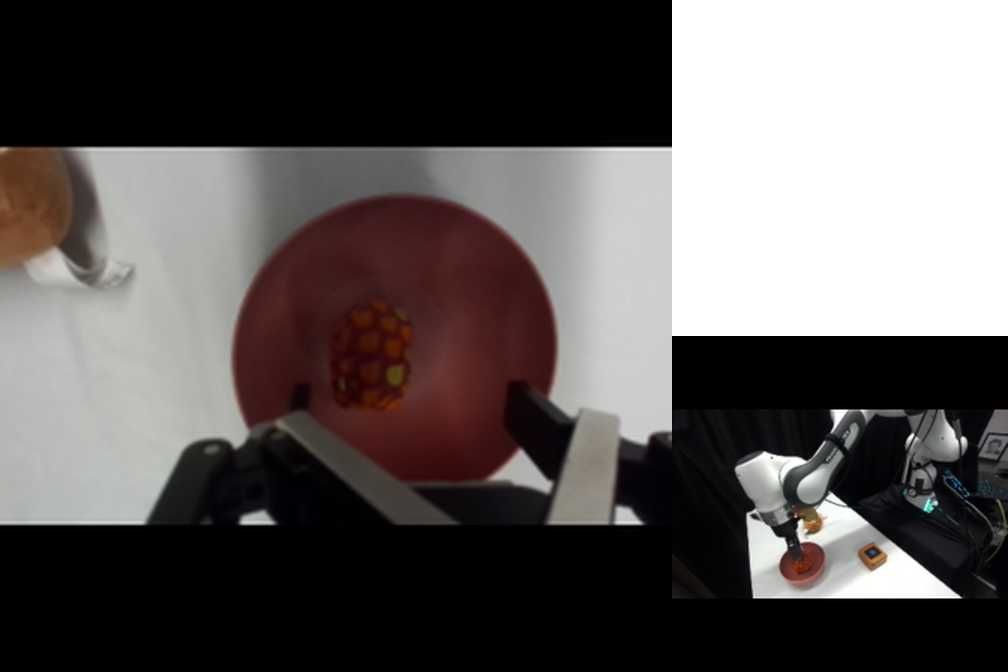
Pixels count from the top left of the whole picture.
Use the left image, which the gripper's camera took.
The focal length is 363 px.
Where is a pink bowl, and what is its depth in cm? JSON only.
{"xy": [466, 286], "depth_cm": 22.3}
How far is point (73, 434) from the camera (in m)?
0.247
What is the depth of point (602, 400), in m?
0.262
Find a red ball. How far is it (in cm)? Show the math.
Position in the image: (373, 358)
Edge pixels: (372, 302), (372, 409)
Span in pixels = 409 - 302 = 107 px
Actual span: about 6.0 cm
Distance from the camera = focal length * actual span / span in pixels = 363 * 6.0 / 107 = 20.4 cm
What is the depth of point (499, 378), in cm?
23.0
